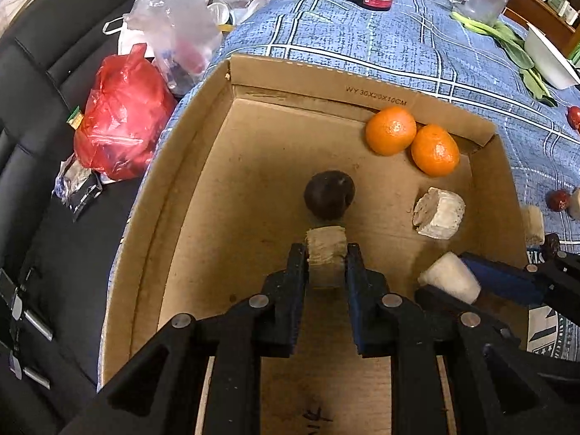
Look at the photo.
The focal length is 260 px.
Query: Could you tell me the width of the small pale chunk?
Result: The true width of the small pale chunk is 1.7 centimeters.
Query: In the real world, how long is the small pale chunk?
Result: The overall length of the small pale chunk works out to 2.8 centimeters.
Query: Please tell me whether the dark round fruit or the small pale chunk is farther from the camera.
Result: From the camera's viewpoint, the farther of the dark round fruit and the small pale chunk is the dark round fruit.
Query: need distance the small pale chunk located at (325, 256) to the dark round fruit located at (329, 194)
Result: The distance separating the small pale chunk and the dark round fruit is roughly 3.3 centimeters.
